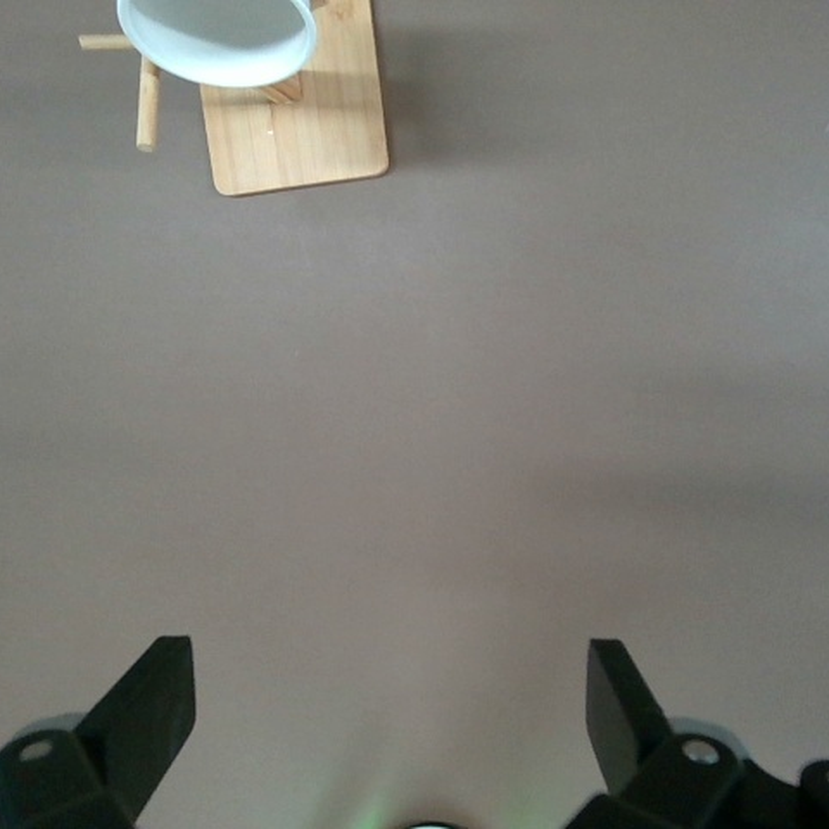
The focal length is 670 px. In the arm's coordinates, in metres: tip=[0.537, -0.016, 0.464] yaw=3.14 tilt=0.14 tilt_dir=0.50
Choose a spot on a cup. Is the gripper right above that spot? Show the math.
Cup: pixel (206, 42)
Where the gripper would land: (481, 410)
Offset right in the picture ≈ -0.139 m
Offset up in the picture ≈ 0.241 m
Picture right, in the arm's axes = (cos(yaw), sin(yaw)) = (cos(3.14), sin(3.14)) = (-1.000, 0.002)
Picture up, in the arm's axes = (-sin(yaw), cos(yaw)) = (-0.002, -1.000)
Move = offset right · picture right + offset up · picture up = -0.139 · (-1.000, 0.002) + 0.241 · (-0.002, -1.000) = (0.139, -0.241) m
Target = tip + move = (0.537, -0.016) + (0.139, -0.241) = (0.676, -0.257) m
Distance to move = √(0.139² + (-0.241)²) = 0.278 m
Lined up (within 0.02 m)? 0.278 ≥ 0.02, so no
